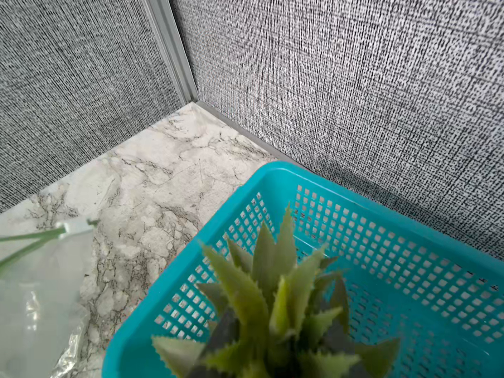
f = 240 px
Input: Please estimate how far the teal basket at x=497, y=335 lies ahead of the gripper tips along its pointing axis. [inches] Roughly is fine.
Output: 4 in
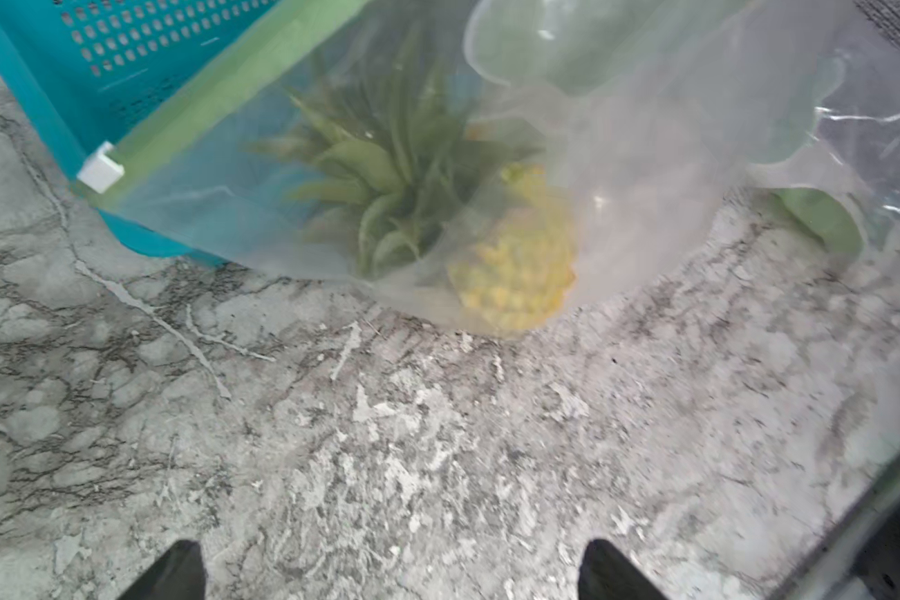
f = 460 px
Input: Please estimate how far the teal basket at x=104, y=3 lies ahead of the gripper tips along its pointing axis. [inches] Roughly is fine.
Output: 14 in
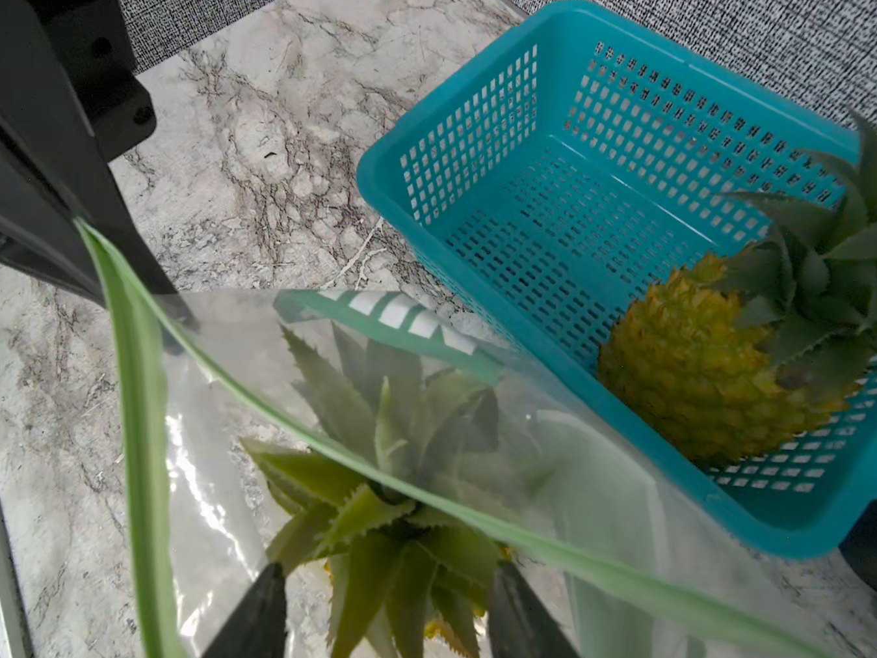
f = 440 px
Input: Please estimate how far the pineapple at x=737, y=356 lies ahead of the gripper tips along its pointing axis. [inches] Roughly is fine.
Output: 5 in
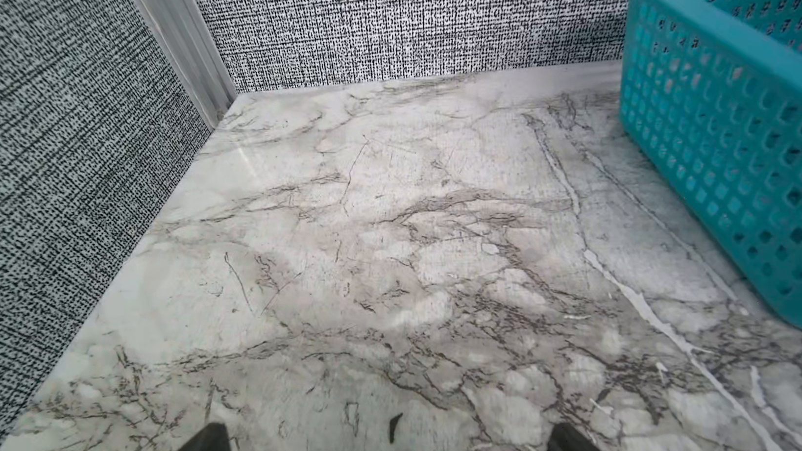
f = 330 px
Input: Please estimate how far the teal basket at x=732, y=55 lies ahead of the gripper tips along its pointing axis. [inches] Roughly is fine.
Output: 4 in
